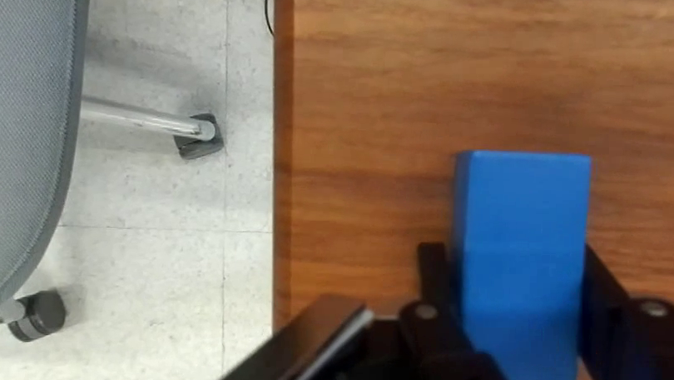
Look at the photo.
**Question:** distance from camera to the point at column 225, row 168? Report lengths in cm. Answer in JSON.
**Answer:** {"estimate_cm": 93.3}

**Question:** Need the farther of the point at column 123, row 369 and the point at column 442, row 216 from the camera. Answer in JSON.
**Answer:** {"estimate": "point at column 123, row 369"}

**Question:** the depth at the point at column 334, row 156? Report lengths in cm. Answer in JSON.
**Answer:** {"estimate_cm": 17.5}

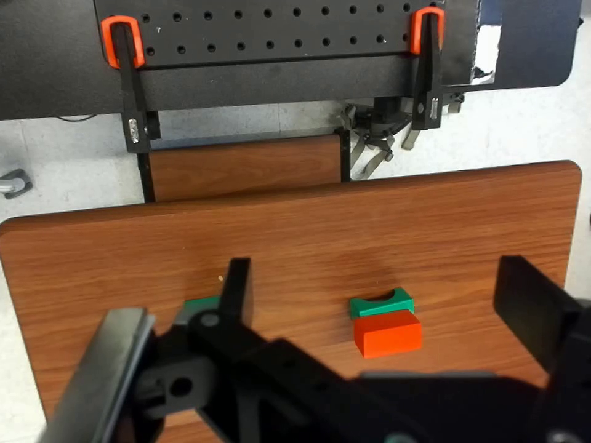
**Question:** distance from camera to the orange block near column 389, row 334? Report lengths in cm. Answer in JSON.
**Answer:** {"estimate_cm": 44.4}

**Question:** Need the farther of the point at column 494, row 87 and the point at column 224, row 26 from the camera. Answer in JSON.
**Answer:** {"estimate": "point at column 494, row 87"}

**Question:** the depth at the point at column 568, row 213? Report lengths in cm. Answer in JSON.
**Answer:** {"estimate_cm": 51.0}

